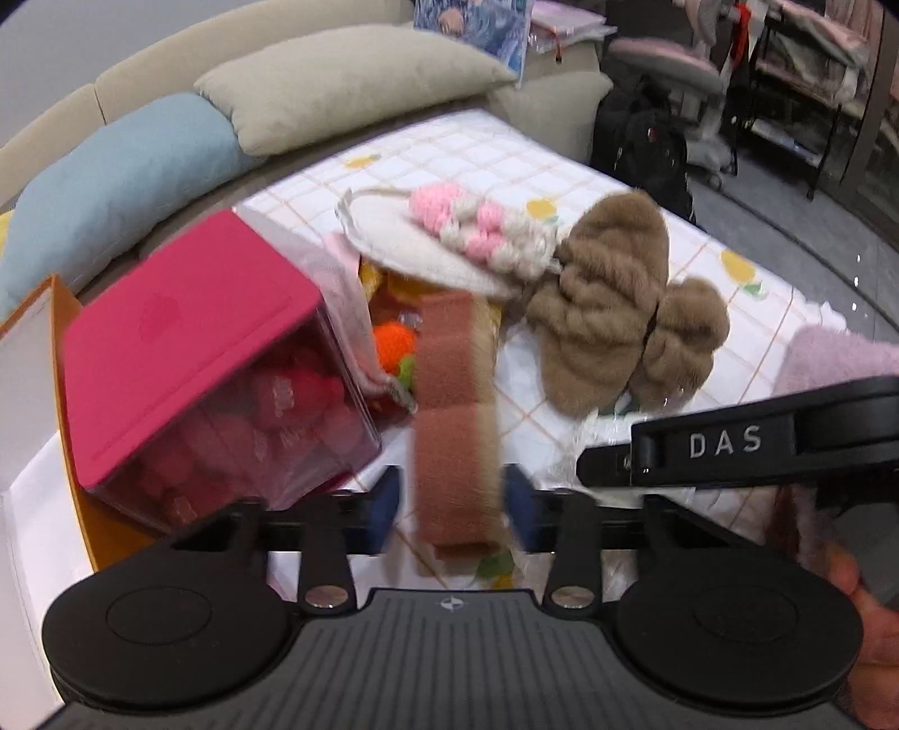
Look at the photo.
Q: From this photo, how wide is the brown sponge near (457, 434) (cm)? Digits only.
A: 3.1
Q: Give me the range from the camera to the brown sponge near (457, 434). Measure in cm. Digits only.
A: 15.1
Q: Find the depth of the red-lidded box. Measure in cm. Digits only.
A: 12.0
